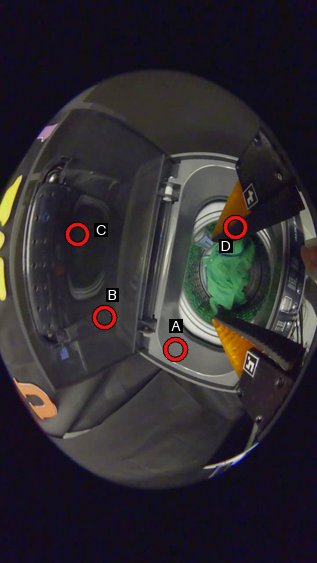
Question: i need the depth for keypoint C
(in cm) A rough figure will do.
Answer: Measured from the camera, keypoint C is 12 cm away.

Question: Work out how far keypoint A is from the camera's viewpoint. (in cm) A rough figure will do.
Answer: Keypoint A appears at a camera distance of 20 cm.

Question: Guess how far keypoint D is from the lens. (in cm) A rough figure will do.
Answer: Along the camera's viewing axis, keypoint D is 10 cm out.

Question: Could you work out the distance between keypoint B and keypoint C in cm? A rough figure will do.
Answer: From keypoint B to keypoint C it is 11 cm.

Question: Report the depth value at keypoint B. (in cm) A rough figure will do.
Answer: Keypoint B sits 17 cm from the camera.

